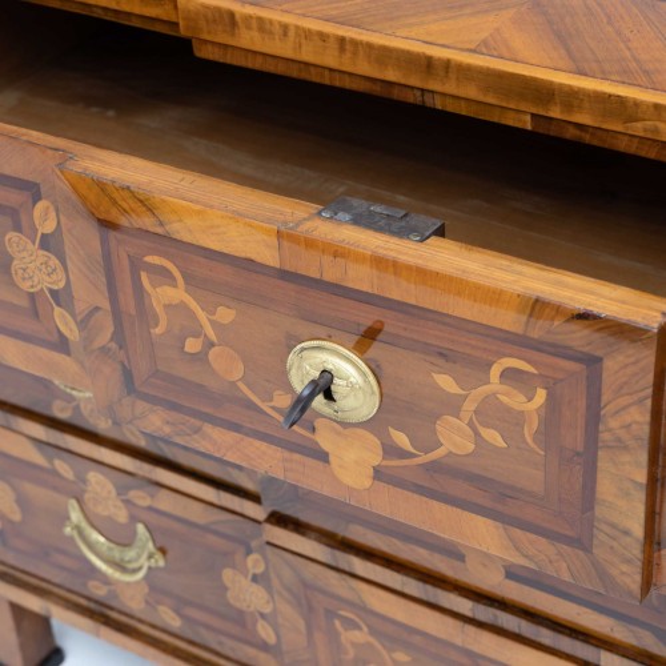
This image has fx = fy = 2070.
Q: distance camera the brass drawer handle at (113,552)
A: Roughly 1540 mm
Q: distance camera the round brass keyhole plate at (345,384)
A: Roughly 1182 mm
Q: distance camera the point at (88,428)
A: Roughly 1489 mm
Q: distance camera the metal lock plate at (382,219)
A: Roughly 1149 mm
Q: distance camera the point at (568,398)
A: Roughly 1107 mm
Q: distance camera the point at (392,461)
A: Roughly 1202 mm
